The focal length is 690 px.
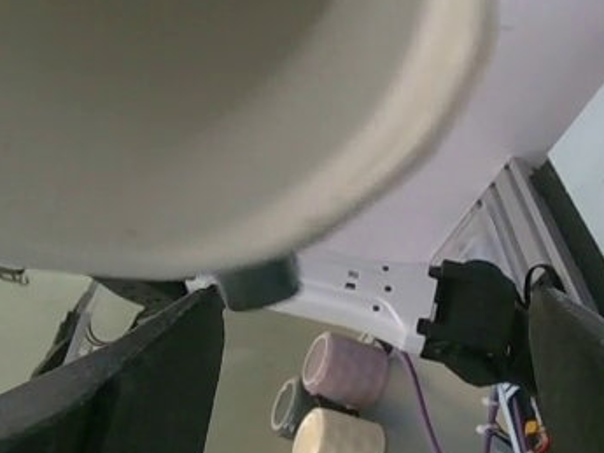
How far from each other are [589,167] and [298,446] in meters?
0.480

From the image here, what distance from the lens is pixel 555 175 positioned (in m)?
0.732

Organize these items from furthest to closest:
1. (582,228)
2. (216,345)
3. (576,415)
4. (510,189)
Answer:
(510,189), (582,228), (216,345), (576,415)

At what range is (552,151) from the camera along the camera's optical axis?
754 millimetres

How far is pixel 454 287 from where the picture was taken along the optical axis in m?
0.541

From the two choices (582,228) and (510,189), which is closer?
(582,228)

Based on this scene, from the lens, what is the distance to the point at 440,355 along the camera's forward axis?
1.753 feet

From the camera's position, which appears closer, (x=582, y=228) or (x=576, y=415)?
(x=576, y=415)

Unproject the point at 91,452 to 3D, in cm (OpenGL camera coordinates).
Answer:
(-2.4, -2.7, -8.4)

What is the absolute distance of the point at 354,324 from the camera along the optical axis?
21.70 inches

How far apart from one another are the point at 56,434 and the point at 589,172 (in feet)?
2.234

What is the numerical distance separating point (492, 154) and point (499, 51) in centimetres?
13.2

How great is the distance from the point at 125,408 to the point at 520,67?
0.744m

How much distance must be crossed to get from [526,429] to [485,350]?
0.128 m

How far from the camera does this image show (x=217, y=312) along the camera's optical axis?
0.142 metres

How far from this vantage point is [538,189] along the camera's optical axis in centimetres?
76.2

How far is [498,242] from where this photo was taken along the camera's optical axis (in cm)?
77.4

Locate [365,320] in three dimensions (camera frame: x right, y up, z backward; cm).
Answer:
(5.1, -7.5, -54.6)

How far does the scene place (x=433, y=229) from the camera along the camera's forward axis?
0.891 m

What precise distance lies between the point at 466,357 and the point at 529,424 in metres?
0.129

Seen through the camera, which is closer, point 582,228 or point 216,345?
point 216,345

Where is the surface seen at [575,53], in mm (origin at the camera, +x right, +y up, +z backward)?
(308, 196, -739)

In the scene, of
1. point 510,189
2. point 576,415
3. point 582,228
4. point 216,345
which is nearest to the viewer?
point 576,415
